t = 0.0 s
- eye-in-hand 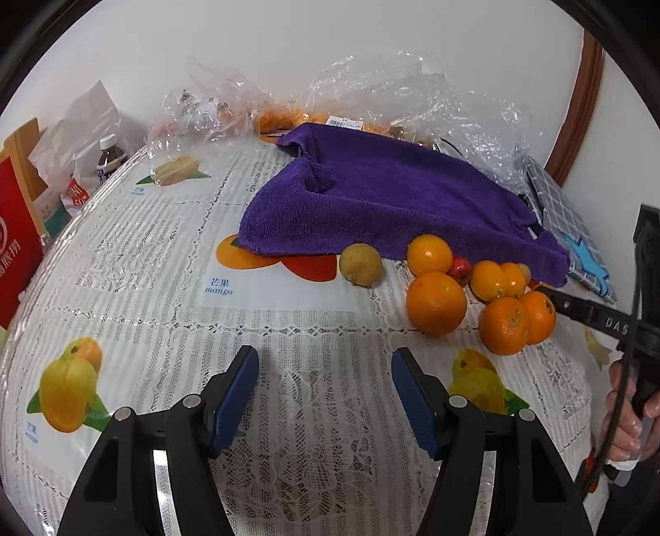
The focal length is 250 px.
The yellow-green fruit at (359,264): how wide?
2.9 cm
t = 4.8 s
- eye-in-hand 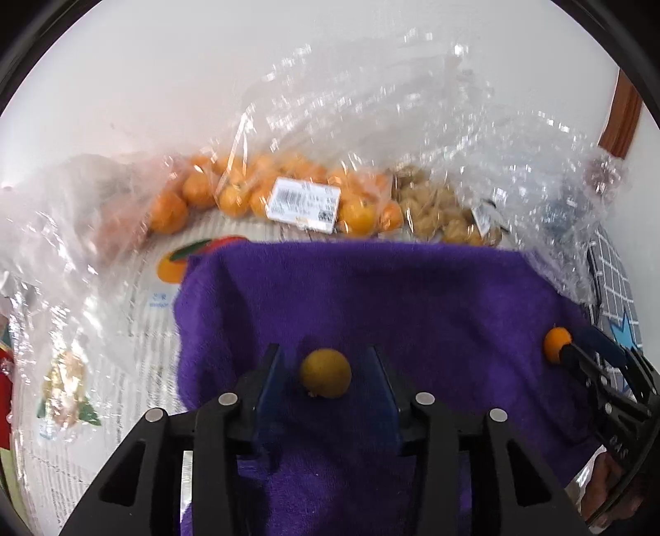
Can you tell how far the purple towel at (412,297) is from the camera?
18.0 cm
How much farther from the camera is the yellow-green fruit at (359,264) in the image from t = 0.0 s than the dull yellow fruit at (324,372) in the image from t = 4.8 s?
3.1 cm
